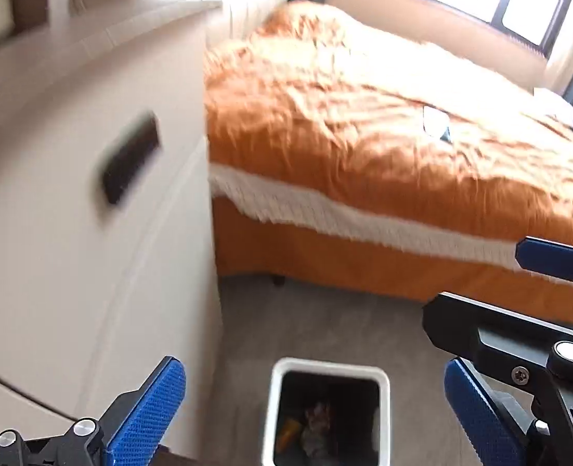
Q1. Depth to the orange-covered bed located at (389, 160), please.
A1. approximately 58.9cm

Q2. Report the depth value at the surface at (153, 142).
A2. approximately 22.6cm

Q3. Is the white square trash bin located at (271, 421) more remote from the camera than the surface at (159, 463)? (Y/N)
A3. N

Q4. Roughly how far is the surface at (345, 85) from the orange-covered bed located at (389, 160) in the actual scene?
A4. approximately 34.0cm

